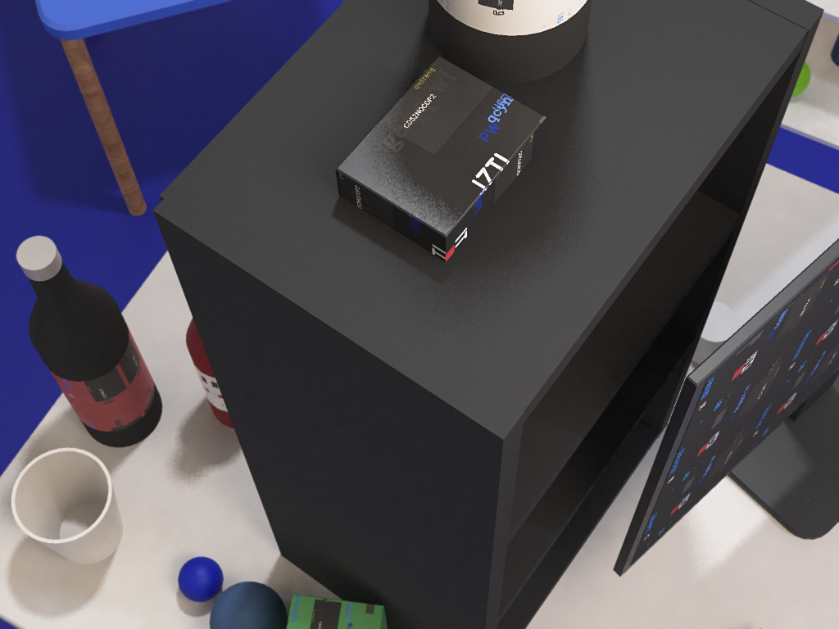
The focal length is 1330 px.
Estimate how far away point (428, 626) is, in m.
1.040
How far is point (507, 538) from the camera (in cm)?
79.3
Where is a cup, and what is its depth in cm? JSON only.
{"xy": [69, 504], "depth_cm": 121.5}
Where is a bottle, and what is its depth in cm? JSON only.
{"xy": [88, 350], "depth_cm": 108.7}
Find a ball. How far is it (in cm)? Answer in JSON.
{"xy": [200, 579], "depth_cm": 115.5}
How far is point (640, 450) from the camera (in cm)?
122.5
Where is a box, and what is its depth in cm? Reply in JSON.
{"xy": [441, 157], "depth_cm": 66.2}
